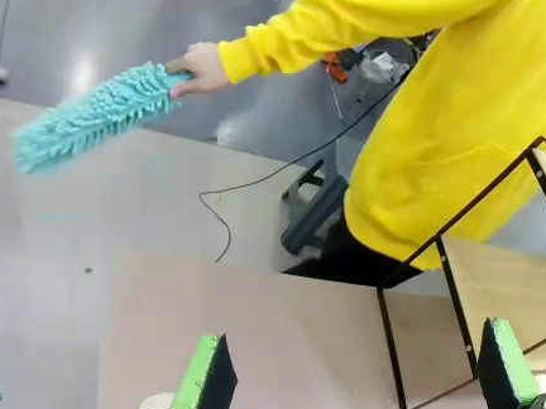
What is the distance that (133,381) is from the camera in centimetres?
48.2

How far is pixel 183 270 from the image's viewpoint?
1.958 feet

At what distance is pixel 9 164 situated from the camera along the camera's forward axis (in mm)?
1539

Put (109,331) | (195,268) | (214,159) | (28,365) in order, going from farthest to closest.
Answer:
(214,159), (28,365), (195,268), (109,331)

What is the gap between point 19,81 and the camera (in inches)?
69.94

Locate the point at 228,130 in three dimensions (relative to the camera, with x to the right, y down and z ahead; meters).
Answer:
(-0.209, -0.338, 2.082)

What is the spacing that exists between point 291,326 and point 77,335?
970 millimetres

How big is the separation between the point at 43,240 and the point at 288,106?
1.420 meters

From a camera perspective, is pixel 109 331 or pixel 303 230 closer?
pixel 109 331

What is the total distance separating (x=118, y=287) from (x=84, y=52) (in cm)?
185.5

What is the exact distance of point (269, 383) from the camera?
0.545 metres

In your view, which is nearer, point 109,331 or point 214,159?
point 109,331

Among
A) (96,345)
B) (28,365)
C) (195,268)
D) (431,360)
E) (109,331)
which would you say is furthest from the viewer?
(96,345)

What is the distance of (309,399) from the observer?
0.548 m

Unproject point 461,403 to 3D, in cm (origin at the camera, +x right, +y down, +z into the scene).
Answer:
(28.7, 31.2, 62.3)

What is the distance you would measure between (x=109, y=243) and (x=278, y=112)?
1149mm

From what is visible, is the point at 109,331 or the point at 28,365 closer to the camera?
the point at 109,331

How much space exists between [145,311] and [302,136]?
1803 mm

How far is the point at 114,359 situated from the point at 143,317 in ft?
0.216

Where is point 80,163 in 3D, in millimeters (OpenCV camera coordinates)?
(-749, -156, 1669)

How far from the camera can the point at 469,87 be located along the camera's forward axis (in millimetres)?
567

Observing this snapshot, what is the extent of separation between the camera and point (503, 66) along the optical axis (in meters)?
0.524

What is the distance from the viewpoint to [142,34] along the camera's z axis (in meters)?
2.266
